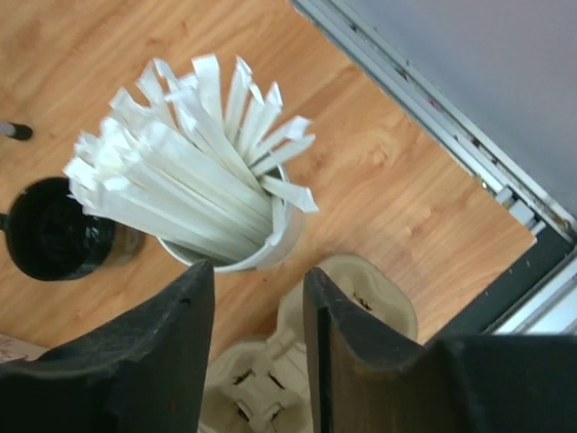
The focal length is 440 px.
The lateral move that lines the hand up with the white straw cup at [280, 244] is 1 cm right.
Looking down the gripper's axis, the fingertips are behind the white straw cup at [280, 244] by 12 cm.
